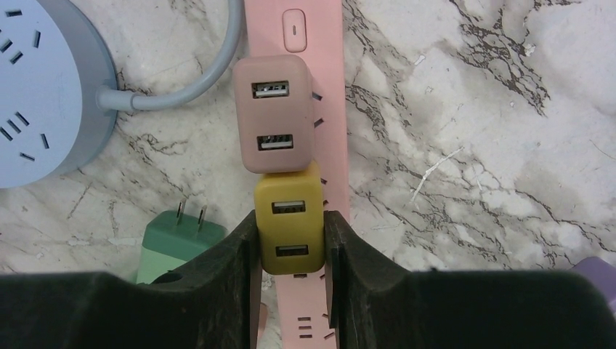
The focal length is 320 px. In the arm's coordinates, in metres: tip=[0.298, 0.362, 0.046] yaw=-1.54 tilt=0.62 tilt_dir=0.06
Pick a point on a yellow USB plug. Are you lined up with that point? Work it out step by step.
Yellow USB plug: at (288, 192)
Where the gripper would land if lowered vertically: (295, 215)
Offset right in the image: about -0.001 m
Offset up in the image: about 0.020 m
Image right, in the arm's axes = (cos(yaw), sin(yaw)) = (cos(-1.54), sin(-1.54)) = (0.031, -1.000)
Image up, in the arm's axes = (-sin(yaw), cos(yaw)) = (1.000, 0.031)
Move = offset right * image right + offset up * image up = -0.001 * (0.031, -1.000) + 0.020 * (1.000, 0.031) = (0.020, 0.002) m
Goal = tip + move = (0.298, 0.362) + (0.020, 0.002) = (0.318, 0.364) m
Length of the move = sqrt(0.020^2 + 0.002^2) = 0.02010 m
Lined up (within 0.02 m)? 0.02010 >= 0.02, so no
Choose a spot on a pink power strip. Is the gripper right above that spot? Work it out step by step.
Pink power strip: at (293, 25)
Where the gripper would land if lowered vertically: (295, 215)
Offset right in the image: about 0.000 m
Offset up in the image: about 0.085 m
Image right, in the arm's axes = (cos(yaw), sin(yaw)) = (cos(-1.54), sin(-1.54)) = (0.031, -1.000)
Image up, in the arm's axes = (-sin(yaw), cos(yaw)) = (1.000, 0.031)
Move = offset right * image right + offset up * image up = 0.000 * (0.031, -1.000) + 0.085 * (1.000, 0.031) = (0.085, 0.003) m
Goal = tip + move = (0.298, 0.362) + (0.085, 0.003) = (0.383, 0.365) m
Length of the move = sqrt(0.085^2 + 0.003^2) = 0.085 m
Lined up (within 0.02 m)? 0.085 >= 0.02, so no
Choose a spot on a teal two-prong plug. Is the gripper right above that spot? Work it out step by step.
Teal two-prong plug: at (180, 235)
Where the gripper would land if lowered vertically: (295, 215)
Offset right in the image: about -0.067 m
Offset up in the image: about -0.021 m
Image right, in the arm's axes = (cos(yaw), sin(yaw)) = (cos(-1.54), sin(-1.54)) = (0.031, -1.000)
Image up, in the arm's axes = (-sin(yaw), cos(yaw)) = (1.000, 0.031)
Move = offset right * image right + offset up * image up = -0.067 * (0.031, -1.000) + (-0.021) * (1.000, 0.031) = (-0.023, 0.066) m
Goal = tip + move = (0.298, 0.362) + (-0.023, 0.066) = (0.275, 0.428) m
Length of the move = sqrt((-0.023)^2 + 0.066^2) = 0.070 m
Lined up (within 0.02 m)? 0.070 >= 0.02, so no
